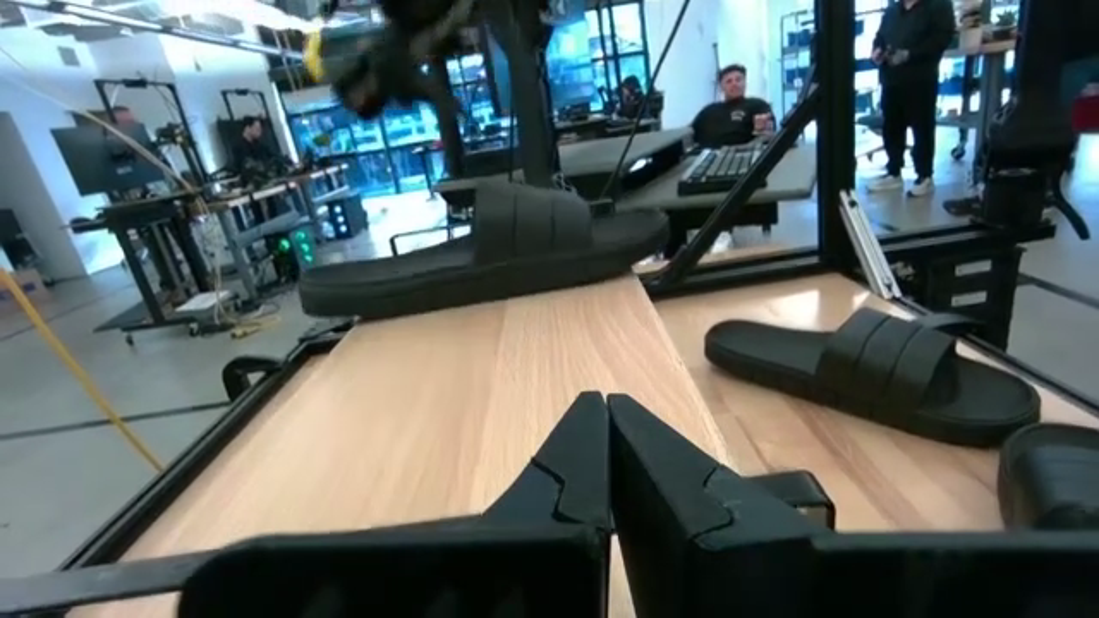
The span of the strap at (533, 220) along its longest direction is 0.08 m.
The estimated distance from the dark slide at (880, 369) to the strap at (533, 220) is 0.28 m.
Side to side, the width of the strap at (533, 220) is about 0.05 m.
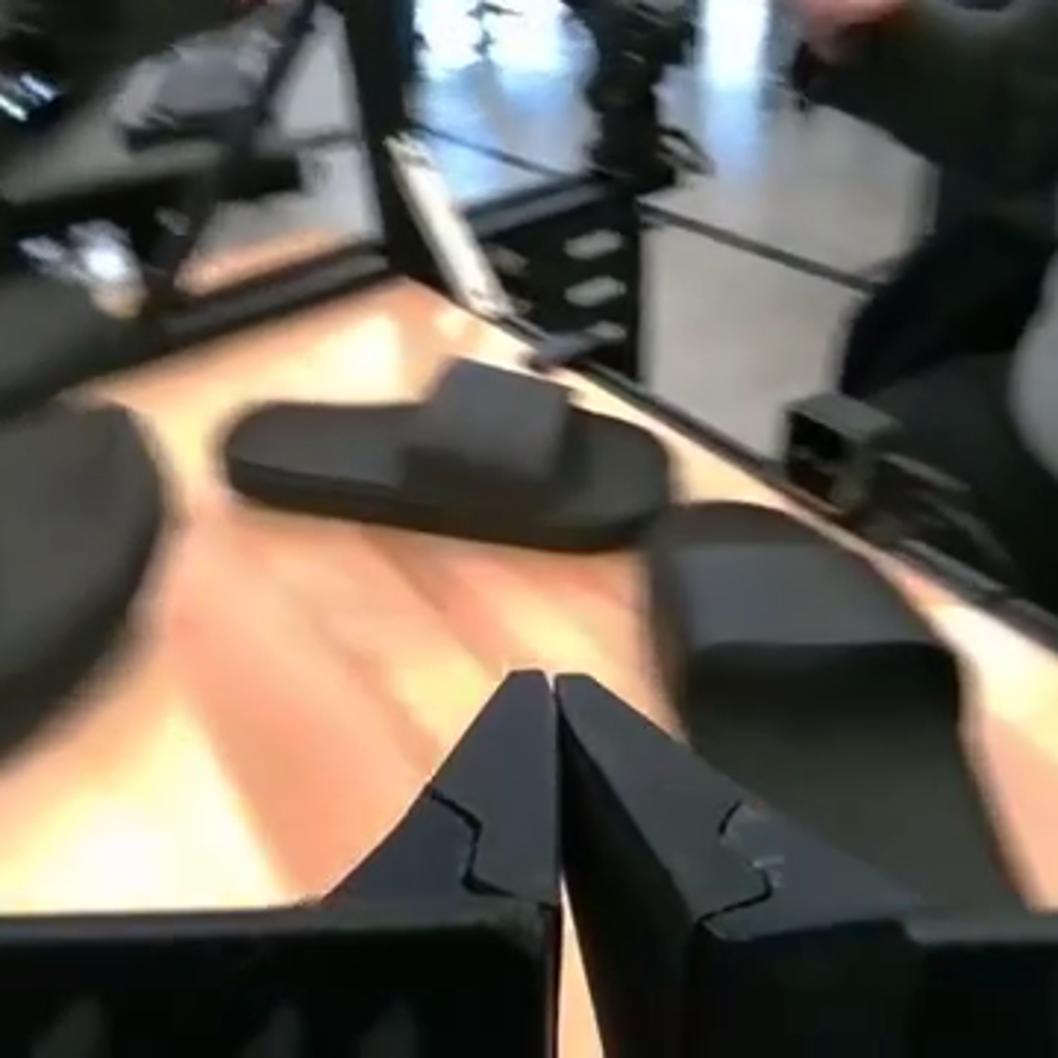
Side to side, the width of the dark slide at (486, 465) is about 0.09 m.
